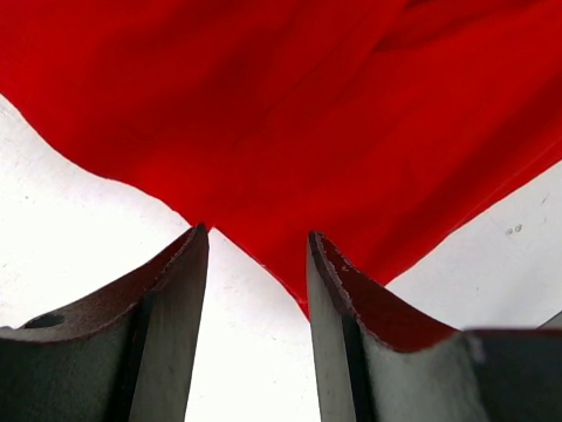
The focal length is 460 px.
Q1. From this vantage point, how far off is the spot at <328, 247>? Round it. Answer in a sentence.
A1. From the viewpoint of this photo, the spot at <328, 247> is 5 inches away.

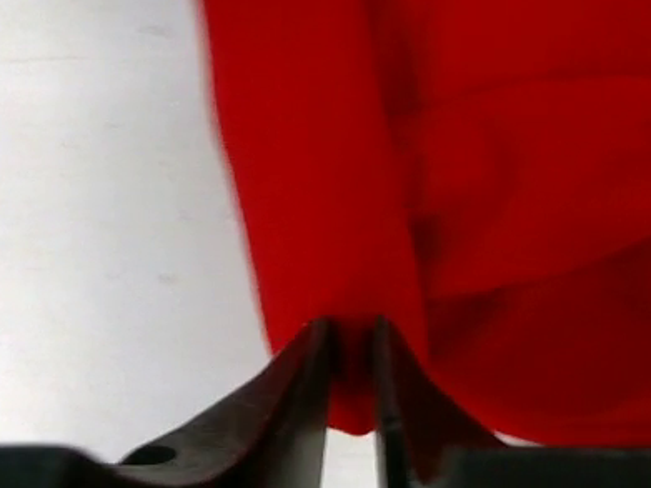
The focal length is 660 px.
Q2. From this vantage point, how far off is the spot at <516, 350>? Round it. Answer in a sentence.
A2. From the viewpoint of this photo, the spot at <516, 350> is 6 inches away.

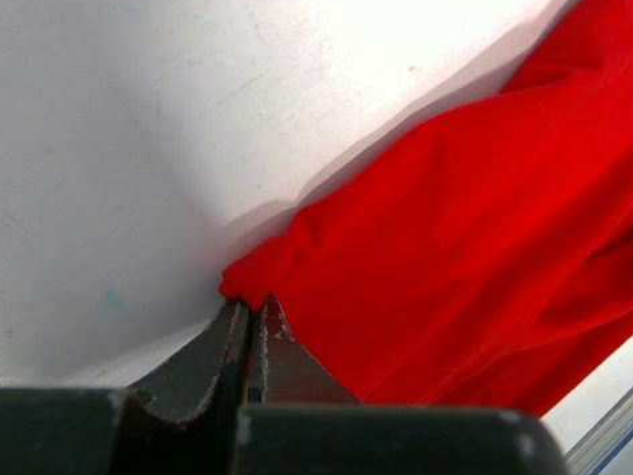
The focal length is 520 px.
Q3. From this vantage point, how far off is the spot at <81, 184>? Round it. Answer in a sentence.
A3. From the viewpoint of this photo, the spot at <81, 184> is 4 inches away.

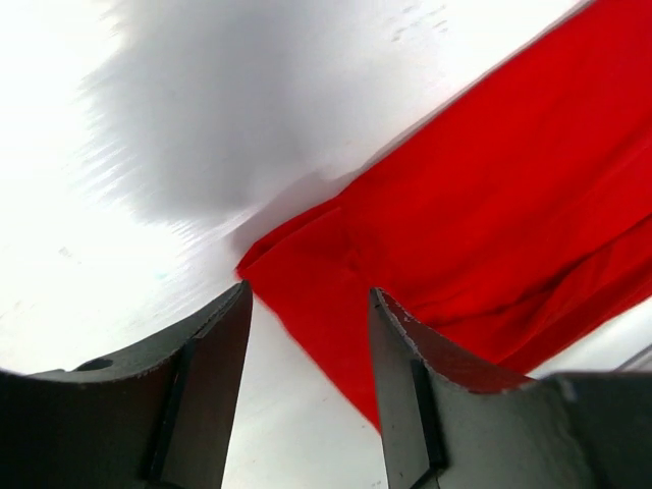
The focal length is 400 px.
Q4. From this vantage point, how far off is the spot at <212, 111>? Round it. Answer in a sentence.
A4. From the viewpoint of this photo, the spot at <212, 111> is 6 inches away.

